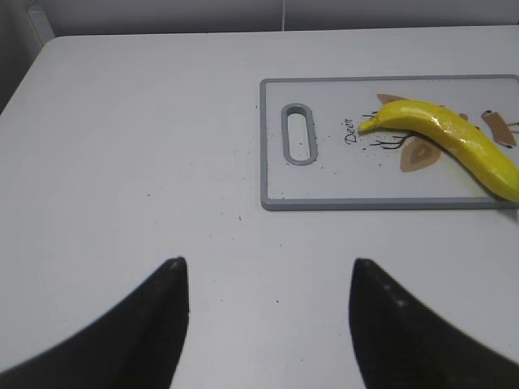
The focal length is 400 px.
Moving straight along its axis, the tool tip reaches the level of the banana seen at 446,140 after 34 cm.
The left/right displacement of the banana seen at 446,140 relative to the tool tip is 20 cm to the right.
With the gripper as reference, the board seen at 324,181 sits to the right.
